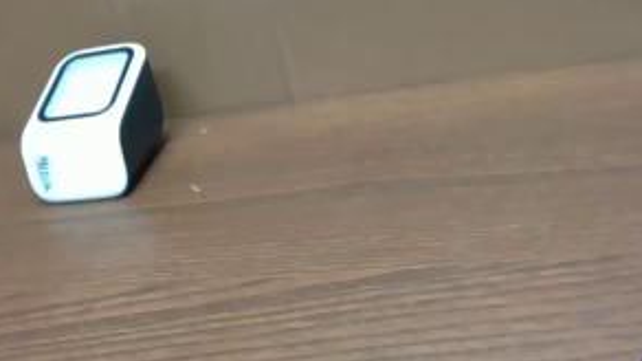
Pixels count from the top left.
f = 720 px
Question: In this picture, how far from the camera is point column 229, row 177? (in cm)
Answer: 55.7

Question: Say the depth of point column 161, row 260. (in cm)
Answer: 47.4

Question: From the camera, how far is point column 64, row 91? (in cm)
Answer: 58.9

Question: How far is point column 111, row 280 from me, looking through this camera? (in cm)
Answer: 46.6

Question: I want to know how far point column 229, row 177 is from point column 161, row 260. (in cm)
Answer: 10.6

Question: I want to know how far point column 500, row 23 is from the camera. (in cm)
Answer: 60.0

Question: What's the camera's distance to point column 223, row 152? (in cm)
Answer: 60.0

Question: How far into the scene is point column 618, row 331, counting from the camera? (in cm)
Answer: 34.3

